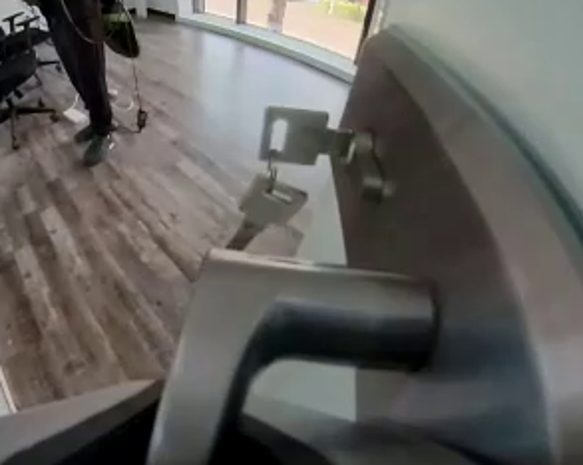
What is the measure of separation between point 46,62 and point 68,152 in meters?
1.693

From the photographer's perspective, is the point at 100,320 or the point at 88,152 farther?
the point at 88,152

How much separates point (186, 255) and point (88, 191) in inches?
26.42

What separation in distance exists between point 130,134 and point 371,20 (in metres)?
2.376

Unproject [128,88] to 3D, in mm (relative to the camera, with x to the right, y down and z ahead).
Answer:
(-1245, -1207, 2038)

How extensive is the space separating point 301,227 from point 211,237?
439 mm

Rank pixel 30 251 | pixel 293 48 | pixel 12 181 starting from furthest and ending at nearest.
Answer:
pixel 293 48 > pixel 12 181 > pixel 30 251

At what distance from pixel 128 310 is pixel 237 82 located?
2094 mm

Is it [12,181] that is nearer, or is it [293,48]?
[12,181]

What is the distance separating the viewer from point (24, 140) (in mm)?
1410

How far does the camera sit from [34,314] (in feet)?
2.790

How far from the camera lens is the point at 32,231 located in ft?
3.460

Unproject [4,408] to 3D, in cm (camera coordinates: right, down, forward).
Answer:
(-84.8, 59.8, 57.9)

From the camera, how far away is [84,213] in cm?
121.0

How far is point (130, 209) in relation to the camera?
1304 millimetres

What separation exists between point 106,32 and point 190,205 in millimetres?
1069

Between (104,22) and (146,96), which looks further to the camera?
(146,96)

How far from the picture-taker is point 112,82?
2.066 metres

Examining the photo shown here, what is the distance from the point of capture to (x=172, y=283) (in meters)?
1.138

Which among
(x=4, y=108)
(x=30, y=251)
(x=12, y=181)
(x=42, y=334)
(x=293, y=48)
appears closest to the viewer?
(x=42, y=334)

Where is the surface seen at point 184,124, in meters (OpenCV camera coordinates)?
(-0.677, -0.733, 1.841)

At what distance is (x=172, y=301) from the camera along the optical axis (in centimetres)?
108.9

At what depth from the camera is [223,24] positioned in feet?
10.380
